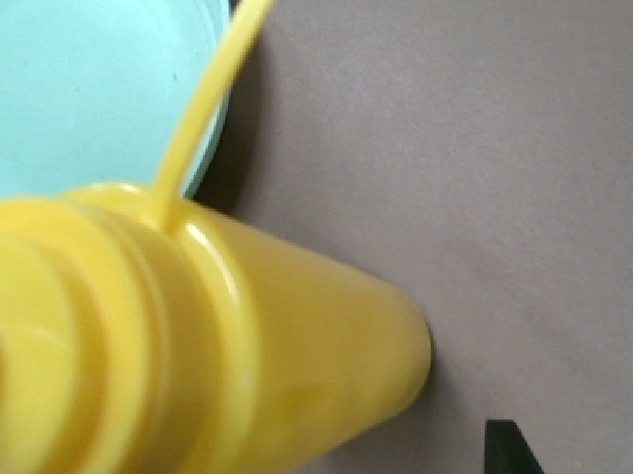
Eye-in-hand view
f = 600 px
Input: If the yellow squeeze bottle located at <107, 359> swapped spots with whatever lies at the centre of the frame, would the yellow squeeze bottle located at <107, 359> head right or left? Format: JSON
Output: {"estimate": "right"}
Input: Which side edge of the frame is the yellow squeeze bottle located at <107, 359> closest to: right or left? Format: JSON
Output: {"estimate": "left"}
